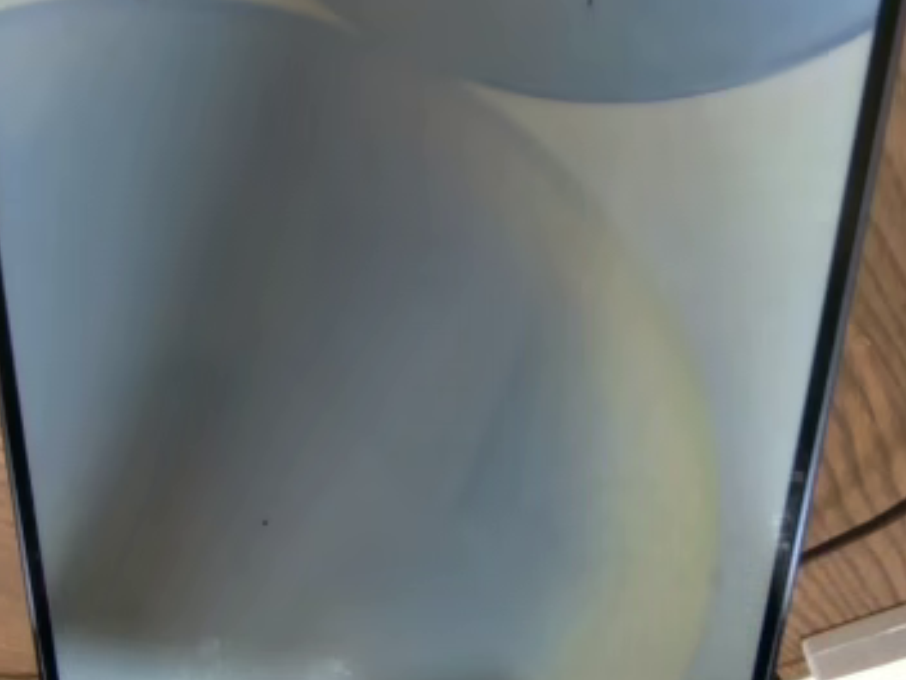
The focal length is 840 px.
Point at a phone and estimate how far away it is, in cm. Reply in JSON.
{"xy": [420, 227], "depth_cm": 6.7}
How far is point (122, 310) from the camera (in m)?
0.070
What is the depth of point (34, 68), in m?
0.063
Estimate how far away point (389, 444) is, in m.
0.074
